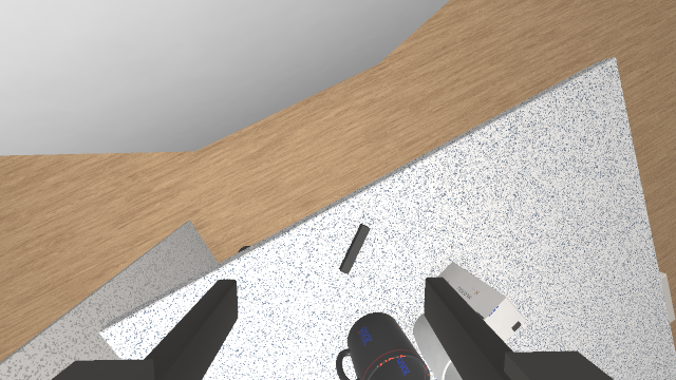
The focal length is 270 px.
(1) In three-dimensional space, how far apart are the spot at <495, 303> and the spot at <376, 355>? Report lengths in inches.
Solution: 6.9in
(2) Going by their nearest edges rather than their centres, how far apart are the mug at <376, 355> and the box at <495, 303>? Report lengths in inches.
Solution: 3.6in
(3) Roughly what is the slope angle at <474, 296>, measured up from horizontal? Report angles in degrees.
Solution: 90 deg
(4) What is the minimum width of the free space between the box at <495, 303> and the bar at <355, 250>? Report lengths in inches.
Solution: 6.1in
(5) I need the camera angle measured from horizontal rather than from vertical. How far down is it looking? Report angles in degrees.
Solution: 76 deg
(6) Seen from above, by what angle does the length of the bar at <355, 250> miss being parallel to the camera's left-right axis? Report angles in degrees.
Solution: 64 deg
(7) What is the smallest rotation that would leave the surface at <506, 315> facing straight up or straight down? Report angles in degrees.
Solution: 0 deg
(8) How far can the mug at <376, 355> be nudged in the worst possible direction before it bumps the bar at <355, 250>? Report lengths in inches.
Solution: 3.4in
